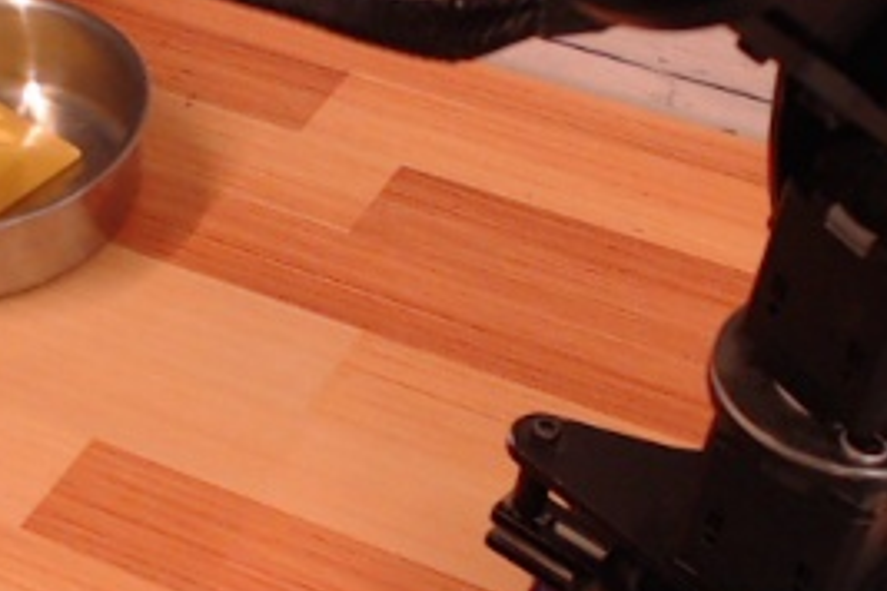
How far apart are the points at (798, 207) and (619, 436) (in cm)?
7.9
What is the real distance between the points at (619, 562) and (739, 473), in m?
0.043
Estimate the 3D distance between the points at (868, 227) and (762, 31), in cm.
6.2
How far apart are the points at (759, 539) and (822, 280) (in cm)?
5.0
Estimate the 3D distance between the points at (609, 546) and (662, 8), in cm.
17.3
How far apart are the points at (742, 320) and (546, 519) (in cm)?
6.7
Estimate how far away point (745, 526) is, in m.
0.318
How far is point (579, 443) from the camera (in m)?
0.352
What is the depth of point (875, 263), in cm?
27.6
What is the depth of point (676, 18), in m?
0.204
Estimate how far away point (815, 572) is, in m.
0.313
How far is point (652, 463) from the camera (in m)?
0.351
